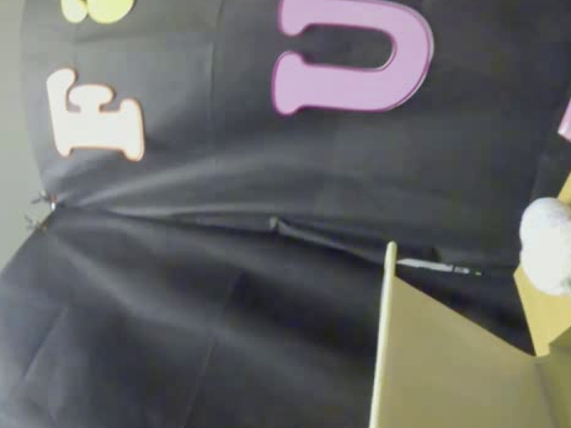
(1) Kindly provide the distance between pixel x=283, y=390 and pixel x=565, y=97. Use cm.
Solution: about 84.6 centimeters
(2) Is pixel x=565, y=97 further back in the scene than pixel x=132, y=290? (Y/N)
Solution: N
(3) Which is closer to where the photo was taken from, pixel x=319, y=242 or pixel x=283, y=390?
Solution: pixel x=283, y=390
